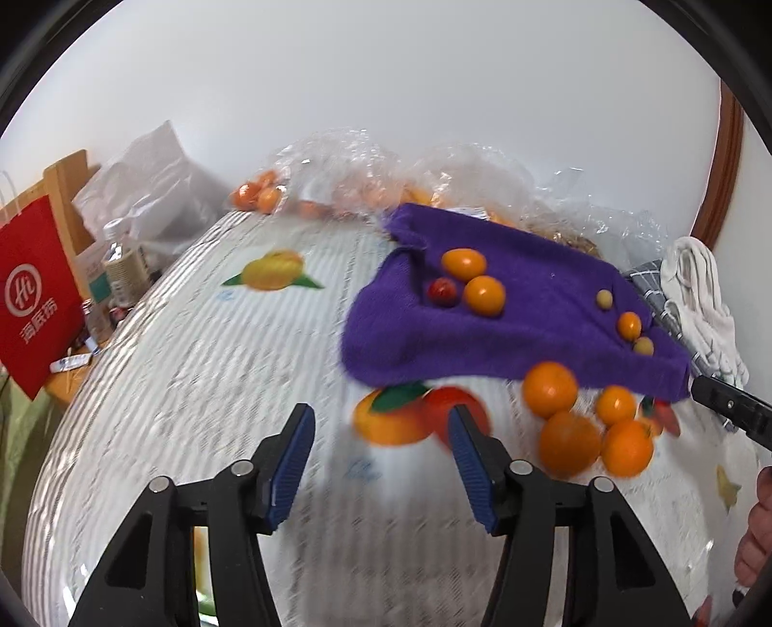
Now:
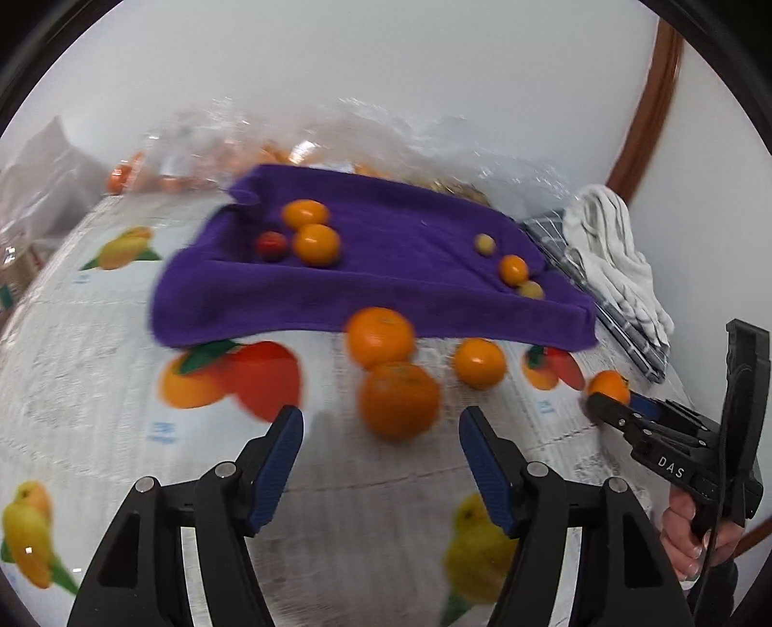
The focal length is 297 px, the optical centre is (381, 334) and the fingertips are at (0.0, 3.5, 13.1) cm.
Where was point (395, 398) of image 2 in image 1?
[574, 445]
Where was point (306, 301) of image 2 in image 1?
[487, 350]
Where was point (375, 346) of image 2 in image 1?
[550, 396]
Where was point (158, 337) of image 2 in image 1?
[351, 373]
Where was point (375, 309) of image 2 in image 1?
[551, 363]
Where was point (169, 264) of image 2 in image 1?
[359, 302]
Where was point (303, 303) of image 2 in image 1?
[484, 351]
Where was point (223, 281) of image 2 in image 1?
[422, 328]
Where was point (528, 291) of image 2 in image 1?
[643, 347]
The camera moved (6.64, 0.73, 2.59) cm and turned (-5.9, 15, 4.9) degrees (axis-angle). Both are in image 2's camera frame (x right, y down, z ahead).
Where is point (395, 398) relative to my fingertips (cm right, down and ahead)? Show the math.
Same point in image 1: (574, 445)
Lens distortion: too large to triangulate
Depth by eye ≈ 13.0 cm
Right of the camera = (x − centre x) × depth ÷ focal length = (395 − 381) × 13.0 ÷ 297 = 0.6 cm
Down from the camera = (y − centre y) × depth ÷ focal length = (398 − 334) × 13.0 ÷ 297 = 2.8 cm
Offset = (right, down, depth) − fingertips = (0.6, 2.8, 13.0) − (0.0, 3.5, 13.1) = (0.6, -0.7, -0.1) cm
Between the fingers? yes
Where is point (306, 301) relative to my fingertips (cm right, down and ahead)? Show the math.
Same point in image 1: (487, 350)
Lens distortion: too large to triangulate
Depth by eye ≈ 16.8 cm
Right of the camera ≈ -4.4 cm
Down from the camera ≈ -1.9 cm
Offset = (right, down, depth) − fingertips = (-4.4, -1.9, 16.8) − (0.0, 3.5, 13.1) = (-4.4, -5.4, 3.7) cm
Between the fingers? no
